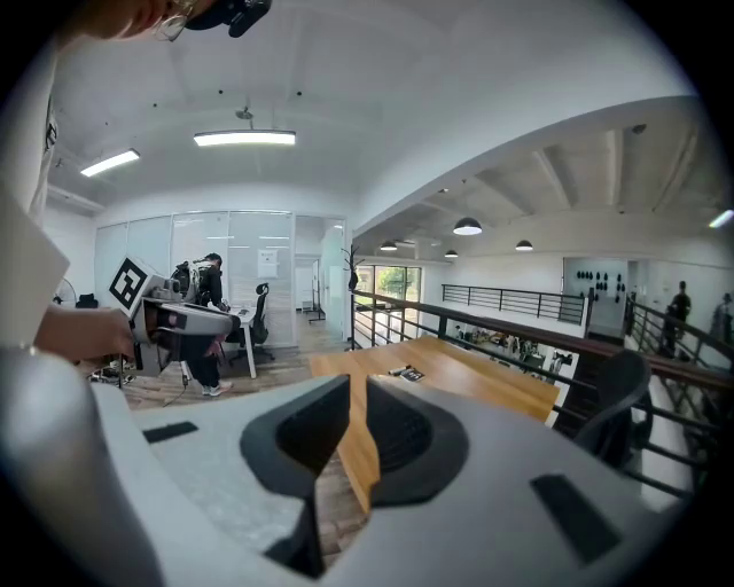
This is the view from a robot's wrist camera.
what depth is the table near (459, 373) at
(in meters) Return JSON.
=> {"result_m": 0.801}
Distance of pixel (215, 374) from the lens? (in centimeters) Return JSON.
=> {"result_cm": 144.6}
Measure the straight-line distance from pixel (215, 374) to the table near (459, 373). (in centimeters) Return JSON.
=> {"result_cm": 223.9}
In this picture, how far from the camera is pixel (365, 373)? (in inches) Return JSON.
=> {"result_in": 33.8}
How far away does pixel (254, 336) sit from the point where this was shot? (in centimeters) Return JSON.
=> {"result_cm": 207.6}
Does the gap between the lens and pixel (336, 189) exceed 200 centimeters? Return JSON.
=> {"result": true}
